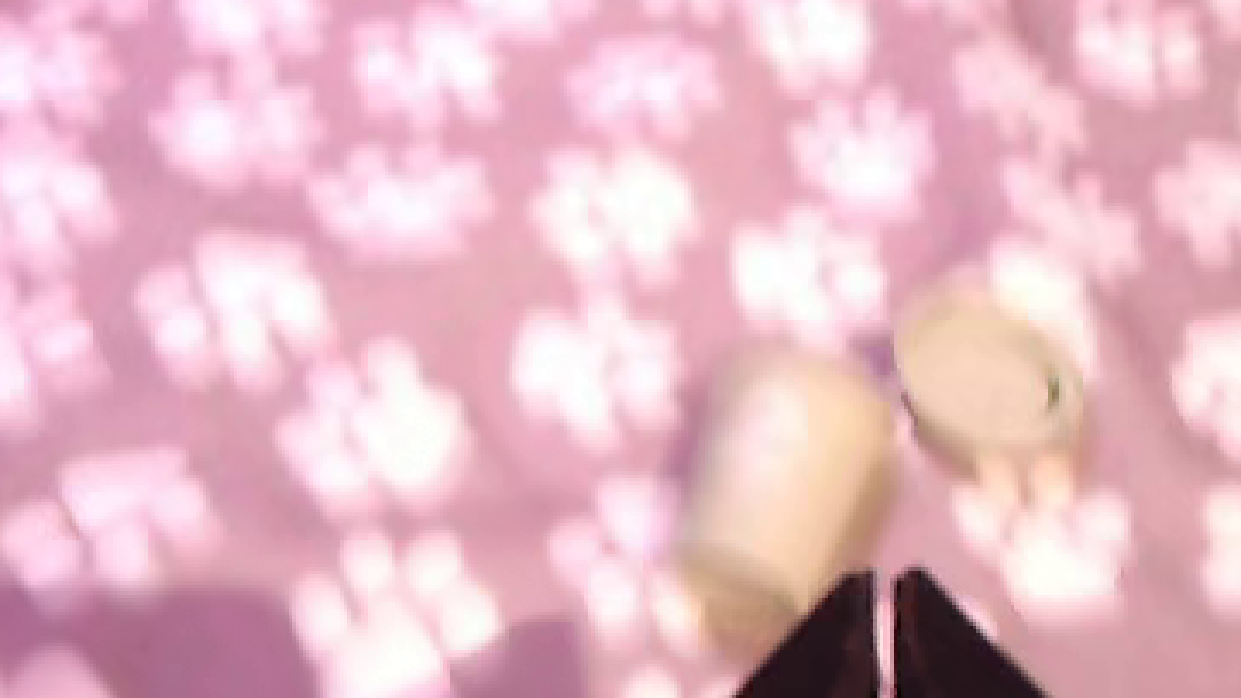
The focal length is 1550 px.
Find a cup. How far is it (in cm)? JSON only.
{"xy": [788, 489], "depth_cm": 24.8}
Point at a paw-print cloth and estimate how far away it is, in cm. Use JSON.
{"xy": [262, 283], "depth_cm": 30.0}
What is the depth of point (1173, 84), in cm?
36.2
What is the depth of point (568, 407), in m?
0.28
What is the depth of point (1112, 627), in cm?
25.7
